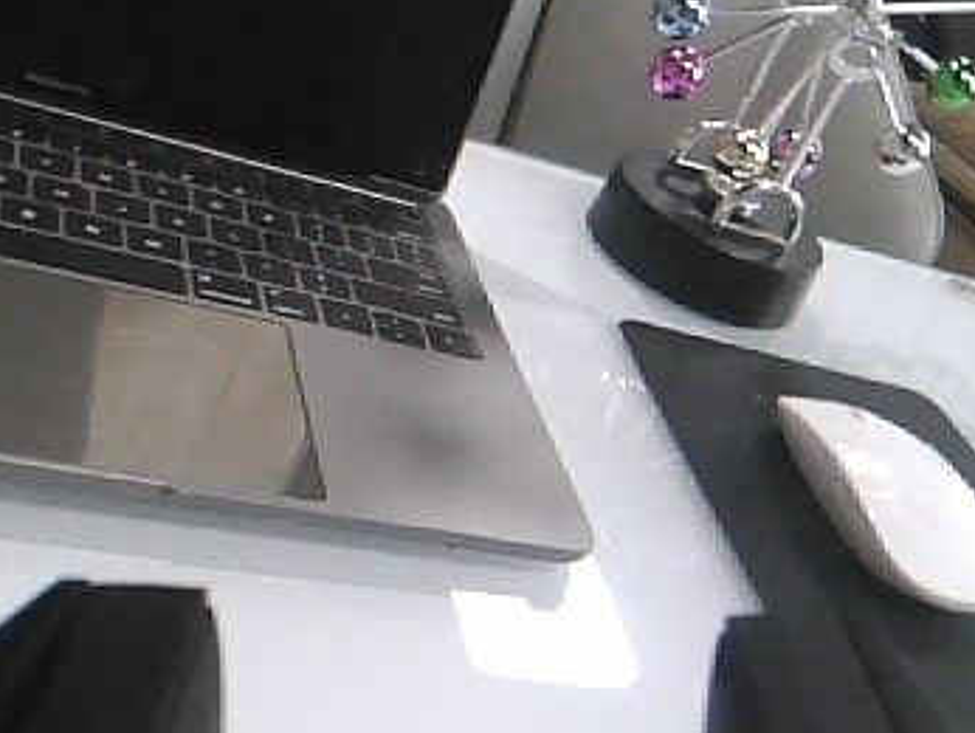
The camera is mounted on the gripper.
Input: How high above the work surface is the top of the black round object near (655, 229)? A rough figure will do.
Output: 3 cm
